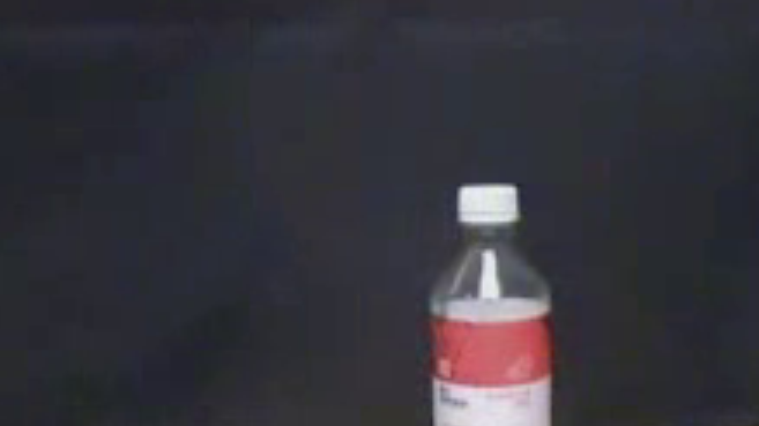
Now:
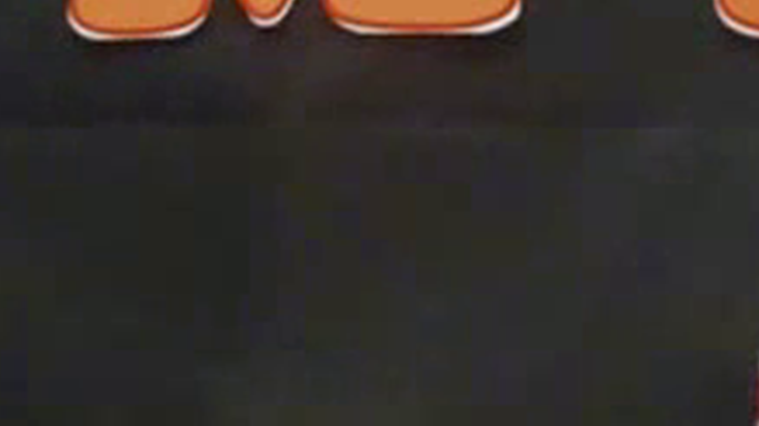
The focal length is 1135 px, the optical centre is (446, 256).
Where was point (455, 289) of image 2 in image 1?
[74, 226]
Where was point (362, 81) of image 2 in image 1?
out of view
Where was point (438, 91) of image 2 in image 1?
out of view
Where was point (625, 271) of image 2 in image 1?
[278, 200]
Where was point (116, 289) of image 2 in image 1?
out of view
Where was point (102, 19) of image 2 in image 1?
out of view
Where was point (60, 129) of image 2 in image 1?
out of view
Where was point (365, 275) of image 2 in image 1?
out of view
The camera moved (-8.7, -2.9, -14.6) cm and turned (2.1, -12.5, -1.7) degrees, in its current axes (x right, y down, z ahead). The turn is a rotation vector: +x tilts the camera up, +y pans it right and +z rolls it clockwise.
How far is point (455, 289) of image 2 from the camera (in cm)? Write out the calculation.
Match in image 1: (74, 226)
Lens distortion: too large to triangulate
Depth by eye ~ 86.9 cm
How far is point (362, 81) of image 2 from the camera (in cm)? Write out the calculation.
Match in image 1: out of view, so can't triangulate
Depth by eye ~ 86.1 cm
